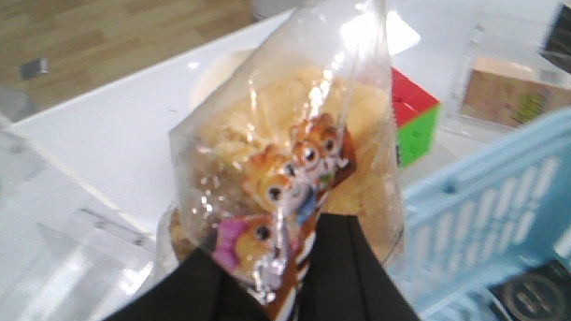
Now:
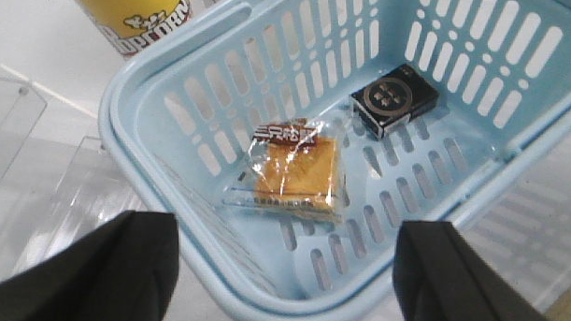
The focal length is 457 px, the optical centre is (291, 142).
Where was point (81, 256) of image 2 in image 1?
on the gripper
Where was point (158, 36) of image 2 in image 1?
hidden
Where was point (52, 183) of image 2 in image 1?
out of view
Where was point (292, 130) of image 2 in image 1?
out of view
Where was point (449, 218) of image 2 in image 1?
out of view
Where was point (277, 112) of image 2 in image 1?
hidden
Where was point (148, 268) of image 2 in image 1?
on the gripper
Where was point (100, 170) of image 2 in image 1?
hidden
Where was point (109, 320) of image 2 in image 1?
on the gripper
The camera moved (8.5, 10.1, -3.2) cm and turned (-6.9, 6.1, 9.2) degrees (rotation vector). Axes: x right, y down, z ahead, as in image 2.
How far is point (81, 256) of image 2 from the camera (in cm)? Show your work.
In image 1: it moves with the camera, so can't triangulate
Depth ≈ 8.7 cm
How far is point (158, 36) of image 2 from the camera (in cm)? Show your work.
In image 1: hidden, so can't triangulate
Depth ≈ 46.9 cm
